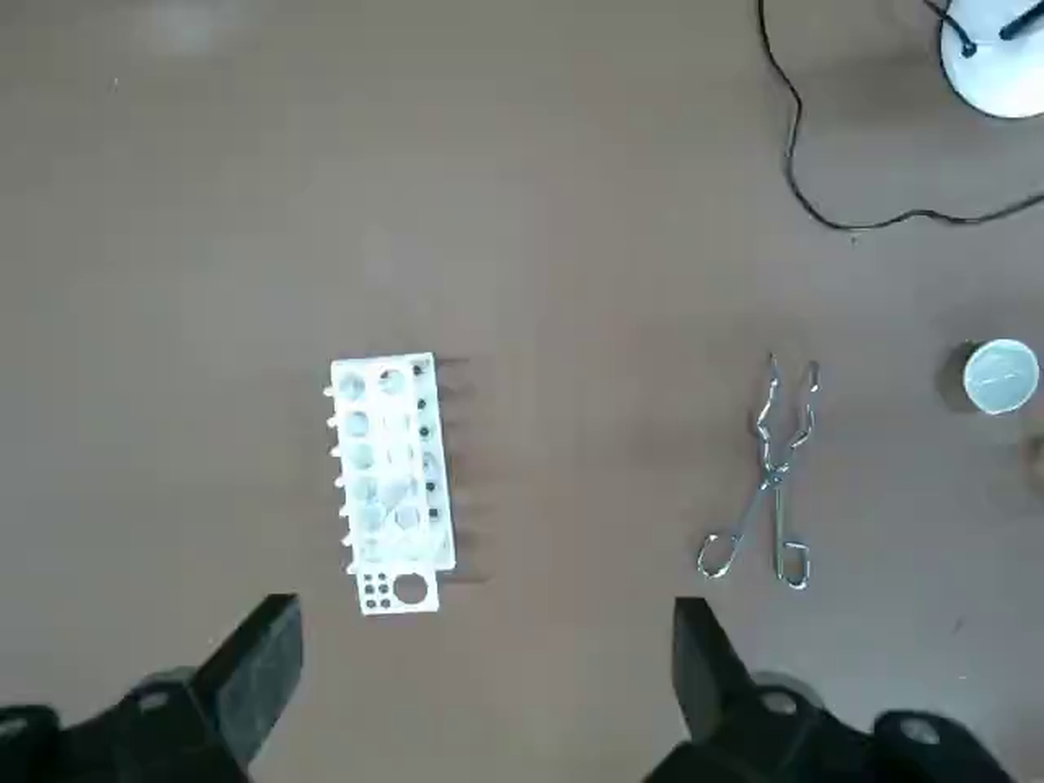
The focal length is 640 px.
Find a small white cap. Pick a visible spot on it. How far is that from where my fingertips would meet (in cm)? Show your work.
Where the fingertips would meet: at (491, 605), depth: about 15.6 cm
Small white cap: at (1002, 371), depth: about 57.2 cm
Forward = object depth - fingertip depth = 57.2 - 15.6 = 41.6 cm
Right of the fingertips: about 44.4 cm
Down from the fingertips: about -7.8 cm
Straight-line distance = sqrt(forward^2 + right^2 + down^2) = sqrt(41.6^2 + 44.4^2 + (-7.8)^2) = 61.3 cm
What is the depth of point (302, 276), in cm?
61.6
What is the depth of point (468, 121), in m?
0.586
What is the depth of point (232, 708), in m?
0.109
